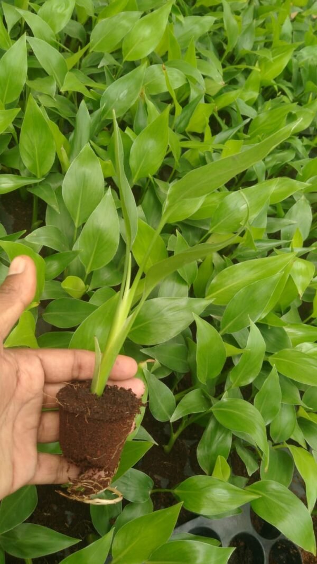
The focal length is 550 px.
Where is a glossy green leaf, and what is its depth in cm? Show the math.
Position in the image: (218, 174)
Edges: (165, 208), (297, 123)
Span in the image = √((297 − 165)² + (208 − 123)²) = 157 px
True span ≈ 8.9 cm
Depth = focal length × true span ÷ span in the image = 550 × 8.9 ÷ 157 = 31.2 cm
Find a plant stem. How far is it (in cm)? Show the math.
Position in the image: (147, 256)
Edges: (133, 295), (163, 218)
Span in the image = √((163 − 133)² + (295 − 218)²) = 83 px
True span ≈ 5.4 cm
Depth = focal length × true span ÷ span in the image = 550 × 5.4 ÷ 83 = 35.8 cm
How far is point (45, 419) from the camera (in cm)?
40.0
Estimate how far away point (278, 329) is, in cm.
50.5
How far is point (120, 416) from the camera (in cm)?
35.4
